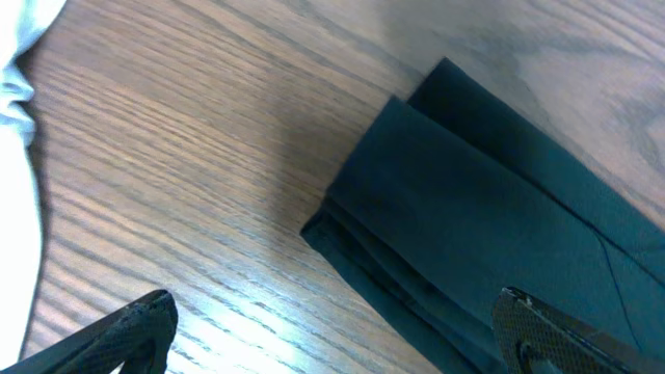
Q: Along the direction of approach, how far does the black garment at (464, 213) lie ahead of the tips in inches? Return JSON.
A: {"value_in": 3.4}
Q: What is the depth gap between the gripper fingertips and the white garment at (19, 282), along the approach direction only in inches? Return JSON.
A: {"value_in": 2.4}
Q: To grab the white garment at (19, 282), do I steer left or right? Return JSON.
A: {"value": "left"}
